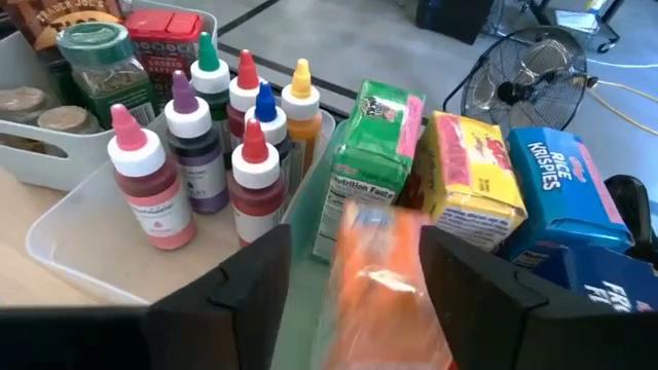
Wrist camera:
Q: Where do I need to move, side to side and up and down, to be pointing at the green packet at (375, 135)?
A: I'd say 15 millimetres to the right and 17 millimetres up.
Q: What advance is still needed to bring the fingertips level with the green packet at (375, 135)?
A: Around 78 millimetres forward.
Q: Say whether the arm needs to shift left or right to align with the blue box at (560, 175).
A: Easy: right.
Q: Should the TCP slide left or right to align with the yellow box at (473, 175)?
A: From what I can see, right.
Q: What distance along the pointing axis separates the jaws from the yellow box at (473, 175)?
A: Looks like 58 millimetres.
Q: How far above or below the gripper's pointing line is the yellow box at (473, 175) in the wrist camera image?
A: The yellow box at (473, 175) is 2 millimetres up.
